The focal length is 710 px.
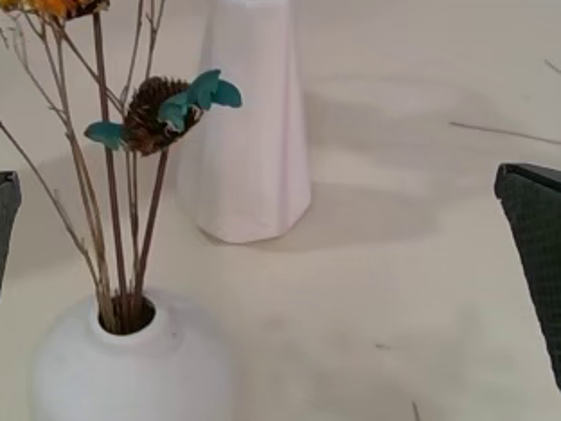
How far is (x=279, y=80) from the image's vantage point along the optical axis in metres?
0.360

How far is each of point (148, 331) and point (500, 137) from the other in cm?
39.0

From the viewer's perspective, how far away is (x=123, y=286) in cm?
23.4

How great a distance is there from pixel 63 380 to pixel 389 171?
31.5 centimetres

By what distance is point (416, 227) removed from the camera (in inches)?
17.87

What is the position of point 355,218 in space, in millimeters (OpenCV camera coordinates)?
(46, 4, 453)

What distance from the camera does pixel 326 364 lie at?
0.361 metres

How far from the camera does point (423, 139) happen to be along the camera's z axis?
53.3 centimetres

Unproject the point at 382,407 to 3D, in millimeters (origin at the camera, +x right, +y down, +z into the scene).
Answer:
(46, 90, 345)

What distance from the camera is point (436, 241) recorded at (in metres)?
0.446

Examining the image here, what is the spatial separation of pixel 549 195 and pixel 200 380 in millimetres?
163

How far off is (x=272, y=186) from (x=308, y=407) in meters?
0.117

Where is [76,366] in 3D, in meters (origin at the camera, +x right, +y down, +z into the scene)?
(-0.065, 0.049, 0.227)

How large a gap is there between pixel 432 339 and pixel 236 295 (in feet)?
0.341

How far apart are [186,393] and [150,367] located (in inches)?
0.56

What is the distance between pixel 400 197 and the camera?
47.5 centimetres

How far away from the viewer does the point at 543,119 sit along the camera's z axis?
0.575 meters

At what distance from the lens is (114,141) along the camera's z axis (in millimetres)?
219
